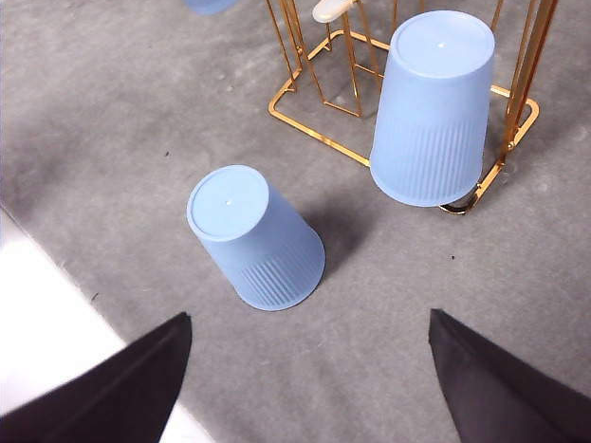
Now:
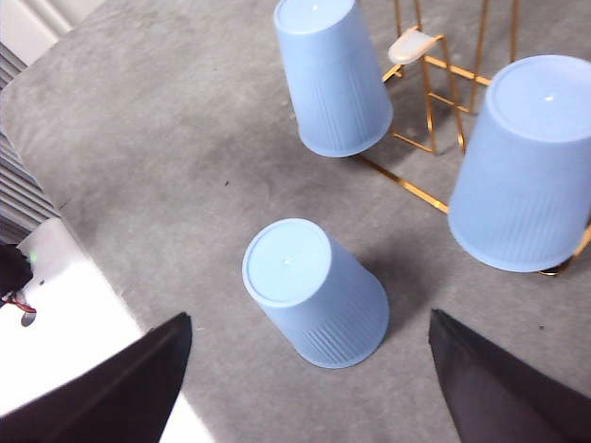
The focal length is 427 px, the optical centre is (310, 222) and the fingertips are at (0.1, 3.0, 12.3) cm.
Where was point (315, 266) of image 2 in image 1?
[255, 203]
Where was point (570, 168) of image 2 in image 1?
[462, 100]
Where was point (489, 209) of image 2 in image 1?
[402, 145]
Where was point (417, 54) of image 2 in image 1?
[338, 13]
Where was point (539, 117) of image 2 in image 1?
[434, 60]
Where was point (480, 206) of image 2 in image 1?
[394, 143]
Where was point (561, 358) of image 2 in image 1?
[469, 280]
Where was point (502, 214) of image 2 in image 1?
[411, 149]
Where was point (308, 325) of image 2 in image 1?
[250, 261]
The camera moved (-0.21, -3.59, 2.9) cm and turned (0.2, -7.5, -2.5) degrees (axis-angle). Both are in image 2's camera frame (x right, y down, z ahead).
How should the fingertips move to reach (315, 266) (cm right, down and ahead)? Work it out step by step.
Match in image 1: (255, 203)
Lens distortion: small
Without the rotation = (255, 203) rotated by (-0.2, 7.5, 2.5) degrees = (312, 203)
Shift in y = 203 - 266 = -63 px
Pixels from centre = 203 - 222 = -19 px
Depth = (focal length * move down - pixels from centre * move ahead) / shift = (427 * (-3.59) - (-19) * 2.9) / (-63) = (-1532.93 - (-55.1)) / (-63) = -1477.83 / (-63) = 23.5 cm
Right of the camera = (x - centre x) * depth / focal length = (315 - 310) * 23.5 / 427 = 0.3 cm
Down from the camera = (y - centre y) * depth / focal length = (266 - 222) * 23.5 / 427 = 2.4 cm
Offset = (right, down, depth) - fingertips = (0.3, 2.4, 23.5) - (0.1, 3.0, 12.3) = (0.2, -0.6, 11.2) cm
Between the fingers? no
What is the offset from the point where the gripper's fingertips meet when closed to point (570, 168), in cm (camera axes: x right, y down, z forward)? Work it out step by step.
Match in image 1: (462, 100)
Lens distortion: small
Without the rotation = (462, 100) rotated by (-0.2, 7.5, 2.5) degrees = (534, 103)
Shift in y = 103 - 168 = -65 px
Pixels from centre = 103 - 222 = -119 px
Depth = (focal length * move down - pixels from centre * move ahead) / shift = (427 * (-3.59) - (-119) * 2.9) / (-65) = (-1532.93 - (-345.1)) / (-65) = -1187.83 / (-65) = 18.3 cm
Right of the camera = (x - centre x) * depth / focal length = (570 - 310) * 18.3 / 427 = 11.1 cm
Down from the camera = (y - centre y) * depth / focal length = (168 - 222) * 18.3 / 427 = -2.3 cm
Offset = (right, down, depth) - fingertips = (11.1, -2.3, 18.3) - (0.1, 3.0, 12.3) = (11.0, -5.3, 6.0) cm
Between the fingers? no
